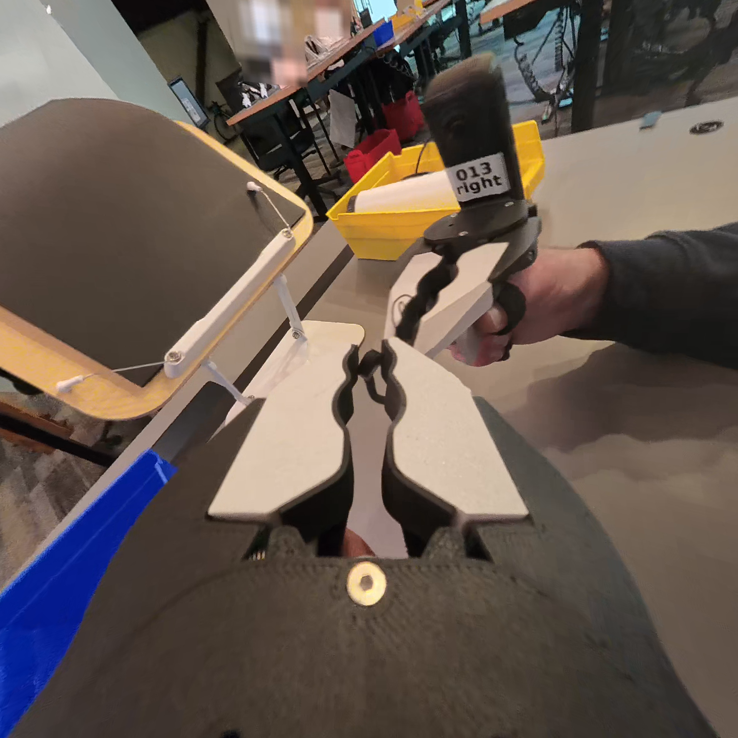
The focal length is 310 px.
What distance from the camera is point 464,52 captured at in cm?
298.0

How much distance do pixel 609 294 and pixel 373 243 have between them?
397 millimetres

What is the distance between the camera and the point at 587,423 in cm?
28.0

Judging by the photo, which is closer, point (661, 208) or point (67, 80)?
point (661, 208)

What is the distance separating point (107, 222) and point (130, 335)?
5.27 inches

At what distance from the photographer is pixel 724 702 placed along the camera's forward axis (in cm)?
17.0

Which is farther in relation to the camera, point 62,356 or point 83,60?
point 83,60

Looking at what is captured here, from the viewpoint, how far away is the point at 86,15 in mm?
4793

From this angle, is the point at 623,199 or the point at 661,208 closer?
the point at 661,208

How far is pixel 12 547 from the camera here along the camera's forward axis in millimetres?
1638

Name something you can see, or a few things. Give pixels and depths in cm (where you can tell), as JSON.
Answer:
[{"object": "yellow bin", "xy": [399, 227], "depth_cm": 47.9}, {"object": "white roll", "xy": [399, 195], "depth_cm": 49.2}, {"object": "black cord", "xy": [373, 379]}]

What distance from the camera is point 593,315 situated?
25.9 cm

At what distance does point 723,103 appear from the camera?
466 millimetres

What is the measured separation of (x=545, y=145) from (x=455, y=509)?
0.78 m

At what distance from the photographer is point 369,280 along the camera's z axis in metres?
0.56

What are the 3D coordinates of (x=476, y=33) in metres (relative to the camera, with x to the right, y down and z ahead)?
(1.593, -4.957, 4.576)

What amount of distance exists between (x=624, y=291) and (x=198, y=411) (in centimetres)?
58.4

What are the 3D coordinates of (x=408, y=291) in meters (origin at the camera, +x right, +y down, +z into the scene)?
(0.024, -0.048, 0.190)
